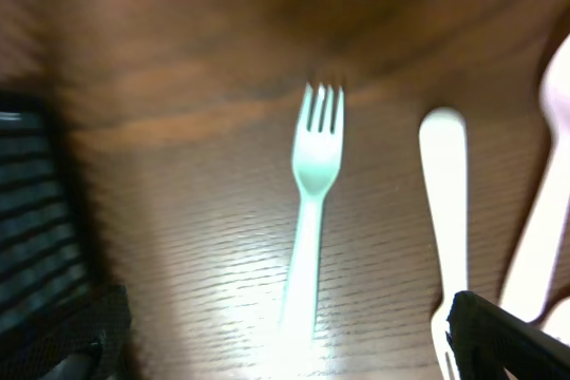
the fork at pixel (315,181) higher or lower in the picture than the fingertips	higher
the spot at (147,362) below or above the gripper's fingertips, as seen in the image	below
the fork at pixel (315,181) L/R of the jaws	right
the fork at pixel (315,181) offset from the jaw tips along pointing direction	10.5 cm
